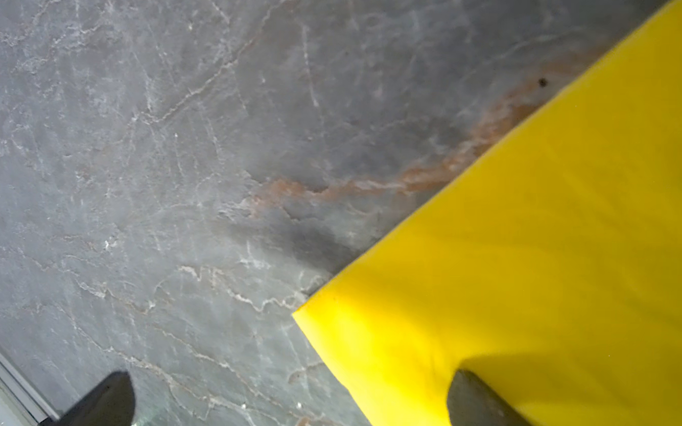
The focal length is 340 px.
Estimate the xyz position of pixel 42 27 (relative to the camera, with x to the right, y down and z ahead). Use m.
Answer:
(-0.160, -0.093, 0.158)

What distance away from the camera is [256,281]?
132 mm

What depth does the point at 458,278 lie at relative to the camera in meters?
0.10

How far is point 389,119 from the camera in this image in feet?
0.31

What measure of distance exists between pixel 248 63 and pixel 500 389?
0.11m

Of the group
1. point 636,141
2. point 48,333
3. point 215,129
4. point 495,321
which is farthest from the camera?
point 48,333

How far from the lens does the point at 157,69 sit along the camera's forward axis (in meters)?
0.13

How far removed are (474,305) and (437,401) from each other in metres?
0.03

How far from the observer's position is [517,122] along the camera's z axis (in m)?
0.08

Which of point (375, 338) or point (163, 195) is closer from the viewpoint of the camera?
point (375, 338)

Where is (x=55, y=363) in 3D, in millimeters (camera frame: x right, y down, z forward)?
(-242, 120, 265)

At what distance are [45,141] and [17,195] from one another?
0.08 m

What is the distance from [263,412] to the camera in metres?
0.15

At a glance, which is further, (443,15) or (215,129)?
(215,129)

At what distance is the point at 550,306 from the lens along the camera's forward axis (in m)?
0.09

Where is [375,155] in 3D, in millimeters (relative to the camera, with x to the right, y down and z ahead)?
(9, -15, 98)

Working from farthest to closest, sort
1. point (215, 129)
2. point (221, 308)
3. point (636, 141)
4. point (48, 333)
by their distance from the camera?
1. point (48, 333)
2. point (221, 308)
3. point (215, 129)
4. point (636, 141)

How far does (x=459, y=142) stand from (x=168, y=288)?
0.14 meters

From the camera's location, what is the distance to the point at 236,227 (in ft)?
0.42

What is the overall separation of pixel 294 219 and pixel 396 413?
0.210 ft

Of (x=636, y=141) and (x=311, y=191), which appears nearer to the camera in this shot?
(x=636, y=141)

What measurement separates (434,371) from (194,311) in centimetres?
10.7

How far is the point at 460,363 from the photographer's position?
10.1cm
